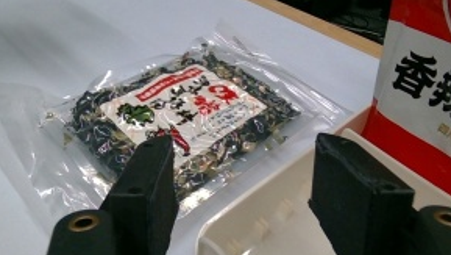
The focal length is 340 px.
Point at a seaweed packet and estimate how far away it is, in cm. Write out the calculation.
Position in the image: (214, 96)
Opposite edges: (28, 168), (313, 89)
Span in pixels = sqrt((313 - 28)^2 + (168 - 89)^2) = 296 px
Real span ≈ 27.3 cm
Depth = focal length * real span / span in pixels = 340 * 27.3 / 296 = 31.4 cm
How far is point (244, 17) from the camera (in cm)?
48.0
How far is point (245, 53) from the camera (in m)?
0.397
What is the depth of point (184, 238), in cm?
23.6
